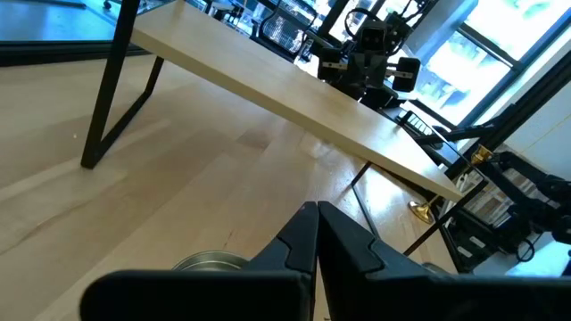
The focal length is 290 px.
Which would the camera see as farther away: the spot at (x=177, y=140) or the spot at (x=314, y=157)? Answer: The spot at (x=314, y=157)
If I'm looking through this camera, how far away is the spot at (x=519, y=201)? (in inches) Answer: 28.0 inches
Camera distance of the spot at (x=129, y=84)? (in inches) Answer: 17.1 inches
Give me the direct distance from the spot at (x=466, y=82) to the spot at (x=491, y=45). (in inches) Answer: 16.3 inches
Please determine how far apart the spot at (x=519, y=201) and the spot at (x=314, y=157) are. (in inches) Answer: 21.4 inches
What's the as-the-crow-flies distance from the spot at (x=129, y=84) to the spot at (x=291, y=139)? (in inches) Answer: 12.2 inches
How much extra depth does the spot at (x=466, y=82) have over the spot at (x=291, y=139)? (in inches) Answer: 101.5 inches
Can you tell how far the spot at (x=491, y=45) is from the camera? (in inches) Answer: 119.0 inches
